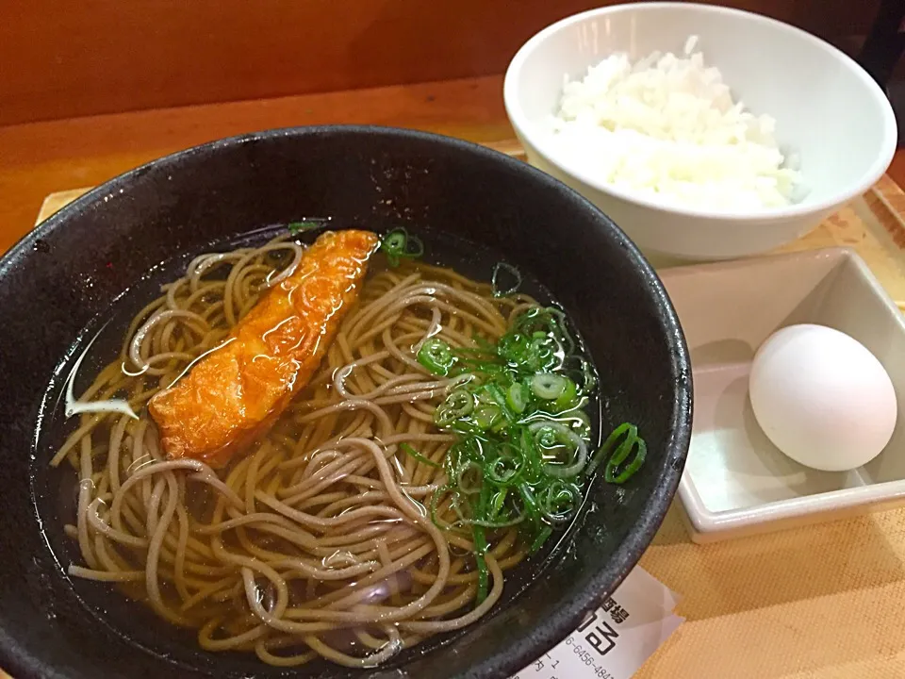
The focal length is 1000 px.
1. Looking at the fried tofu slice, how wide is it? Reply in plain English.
The fried tofu slice is approximately 2.8 cm in width.
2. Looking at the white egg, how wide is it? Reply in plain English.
The white egg is approximately 4.1 cm in width.
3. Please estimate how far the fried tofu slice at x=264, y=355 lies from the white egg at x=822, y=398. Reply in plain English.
The 3D distance between the fried tofu slice at x=264, y=355 and the white egg at x=822, y=398 comes to 17.1 cm.
